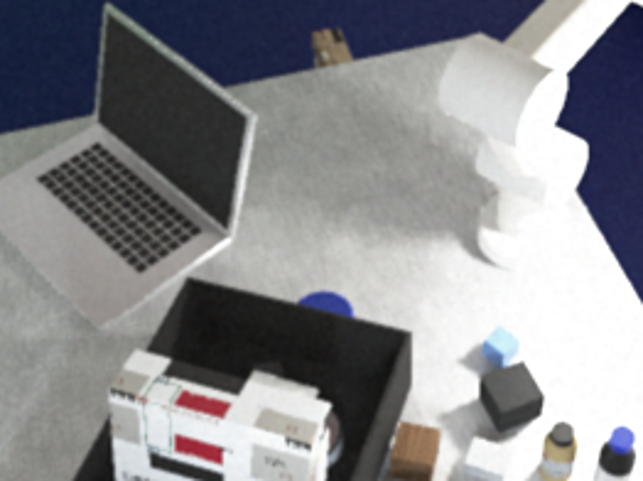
sensor-to-box near (511, 396) distance:
4 ft
farthest of the spot at (148, 433) and the spot at (55, 229):
The spot at (55, 229)
Euclidean the box near (511, 396)–the spot at (288, 447):
1 ft
the spot at (288, 447) distance from lens:
4 ft
the spot at (114, 352) depth:
5 ft
camera range to the spot at (190, 388):
4 ft
measured distance the spot at (462, 160) to the spot at (190, 388):
2 ft
dist the spot at (114, 352) to the spot at (148, 433):
1 ft
